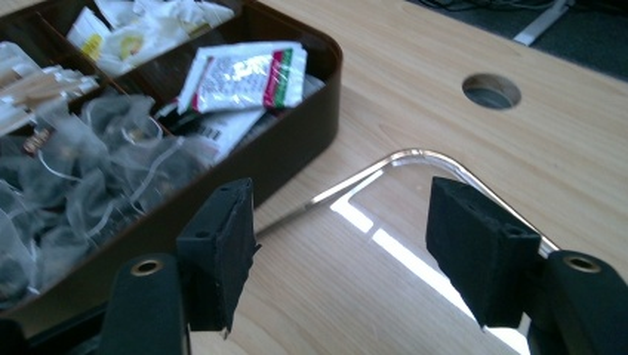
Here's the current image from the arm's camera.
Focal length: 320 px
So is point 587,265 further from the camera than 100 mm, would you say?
nope
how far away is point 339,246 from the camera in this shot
205 mm
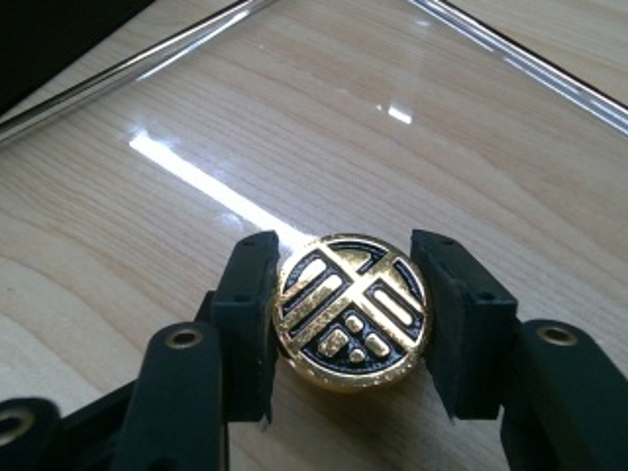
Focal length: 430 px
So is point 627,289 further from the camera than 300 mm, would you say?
nope
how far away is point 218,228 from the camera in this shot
128 mm
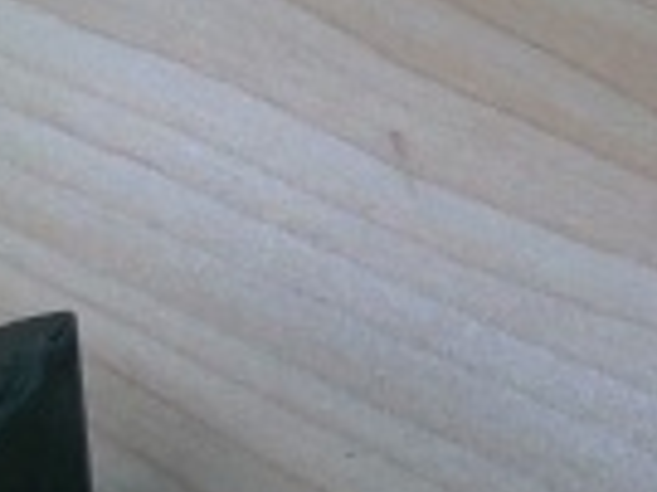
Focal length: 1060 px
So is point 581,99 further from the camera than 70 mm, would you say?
yep
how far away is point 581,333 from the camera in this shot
115 mm
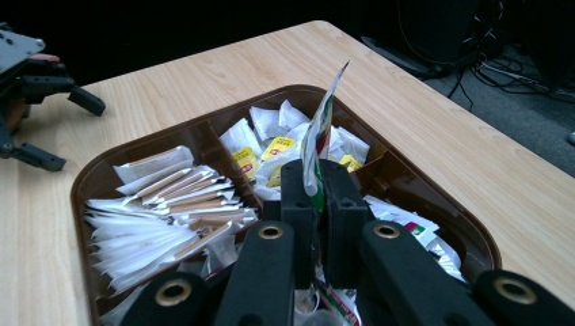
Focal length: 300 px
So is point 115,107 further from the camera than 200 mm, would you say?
yep
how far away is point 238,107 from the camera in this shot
306 mm
